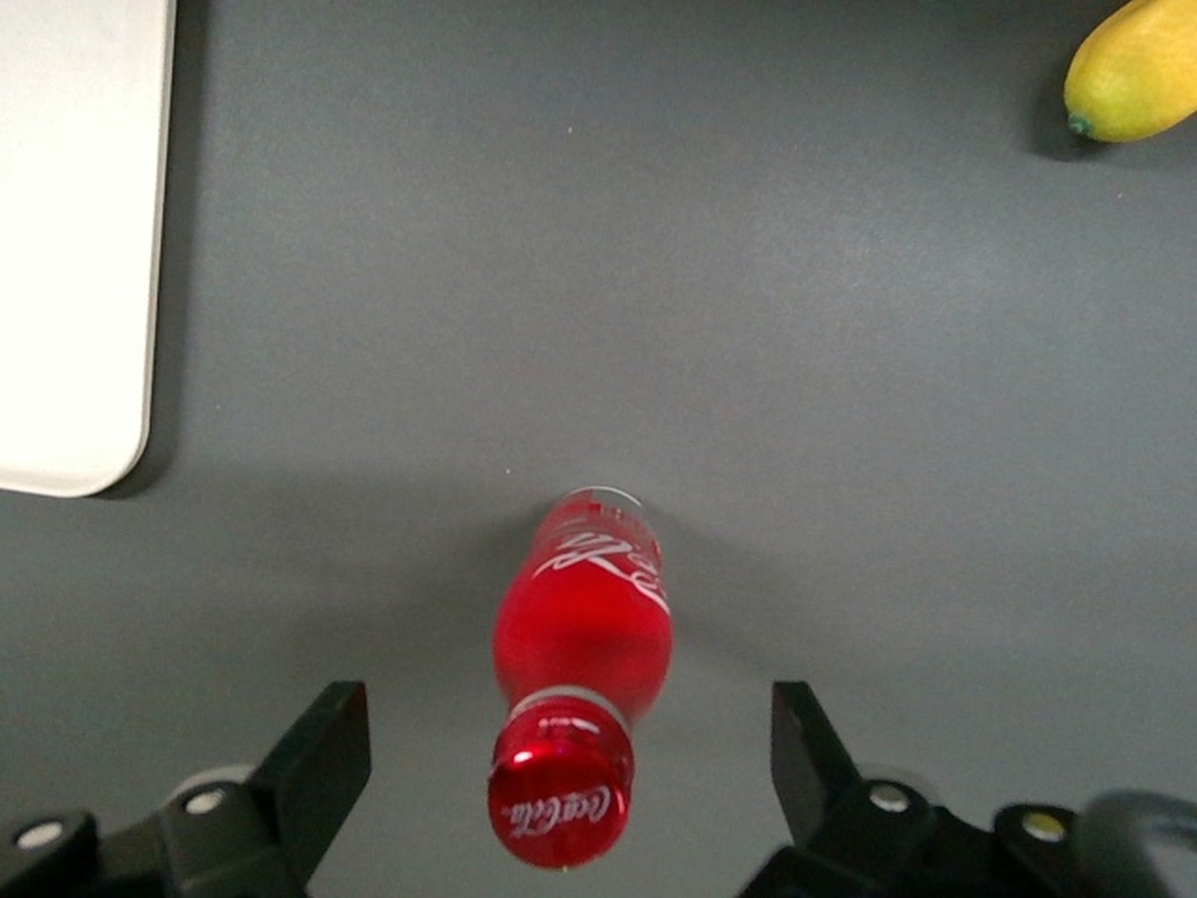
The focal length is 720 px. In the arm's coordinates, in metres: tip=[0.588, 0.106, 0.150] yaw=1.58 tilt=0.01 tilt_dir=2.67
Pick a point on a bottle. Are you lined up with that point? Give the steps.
Bottle: at (584, 627)
Where the gripper would land: (561, 697)
Gap right in the picture ≈ 0.005 m
Gap up in the picture ≈ 0.008 m
Picture right, in the arm's axes = (cos(yaw), sin(yaw)) = (cos(1.58), sin(1.58)) = (-0.009, 1.000)
Picture up, in the arm's axes = (-sin(yaw), cos(yaw)) = (-1.000, -0.009)
Move = gap right × picture right + gap up × picture up = 0.005 × (-0.009, 1.000) + 0.008 × (-1.000, -0.009) = (-0.008, 0.005) m
New position = tip + move = (0.588, 0.106) + (-0.008, 0.005) = (0.580, 0.111) m
Distance to move = √((-0.008)² + 0.005²) = 0.009 m
Lined up (within 0.02 m)? 0.009 < 0.02, so yes
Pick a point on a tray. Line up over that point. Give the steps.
Tray: at (77, 246)
Where the gripper would land: (561, 697)
Gap right in the picture ≈ -0.204 m
Gap up in the picture ≈ 0.126 m
Picture right, in the arm's axes = (cos(yaw), sin(yaw)) = (cos(1.58), sin(1.58)) = (-0.009, 1.000)
Picture up, in the arm's axes = (-sin(yaw), cos(yaw)) = (-1.000, -0.009)
Move = gap right × picture right + gap up × picture up = -0.204 × (-0.009, 1.000) + 0.126 × (-1.000, -0.009) = (-0.124, -0.205) m
New position = tip + move = (0.588, 0.106) + (-0.124, -0.205) = (0.464, -0.099) m
Distance to move = √((-0.124)² + (-0.205)²) = 0.240 m
Lined up before the move (within 0.02 m)? 0.240 ≥ 0.02, so no
